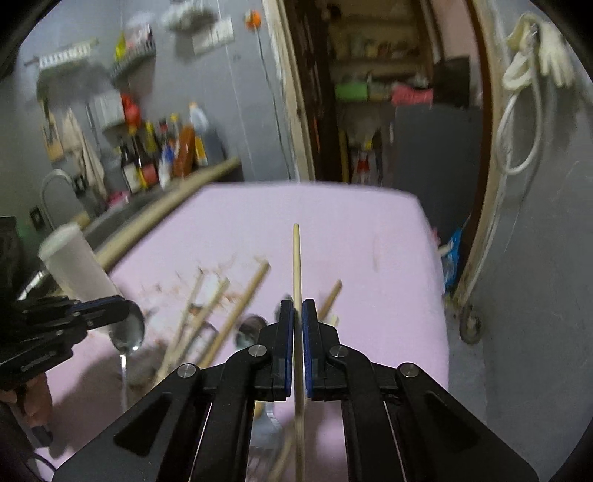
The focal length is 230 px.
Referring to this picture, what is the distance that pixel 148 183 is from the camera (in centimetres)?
72.0

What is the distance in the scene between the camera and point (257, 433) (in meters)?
0.112

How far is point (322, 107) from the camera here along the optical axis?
1.231 meters

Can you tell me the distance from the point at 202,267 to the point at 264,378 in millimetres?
240

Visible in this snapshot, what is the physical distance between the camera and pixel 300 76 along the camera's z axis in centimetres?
61.7

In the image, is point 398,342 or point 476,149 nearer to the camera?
point 398,342

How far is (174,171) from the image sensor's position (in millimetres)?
718

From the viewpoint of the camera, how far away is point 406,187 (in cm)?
102.4

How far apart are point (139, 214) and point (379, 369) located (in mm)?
660

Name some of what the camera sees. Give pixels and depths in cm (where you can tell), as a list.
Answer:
- chopstick (295, 267)
- spoon (129, 331): 14.1 cm

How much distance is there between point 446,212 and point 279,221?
3.549ft

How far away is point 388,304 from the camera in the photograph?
19.0cm

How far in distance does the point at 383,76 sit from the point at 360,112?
0.398 meters

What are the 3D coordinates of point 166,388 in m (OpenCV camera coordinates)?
(-0.041, 0.045, 0.055)

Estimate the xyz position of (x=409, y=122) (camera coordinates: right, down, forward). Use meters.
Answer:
(0.522, -0.565, 0.820)

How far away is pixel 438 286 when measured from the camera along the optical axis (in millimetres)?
199

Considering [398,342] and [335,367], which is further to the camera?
[398,342]

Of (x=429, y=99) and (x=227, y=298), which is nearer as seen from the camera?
(x=227, y=298)
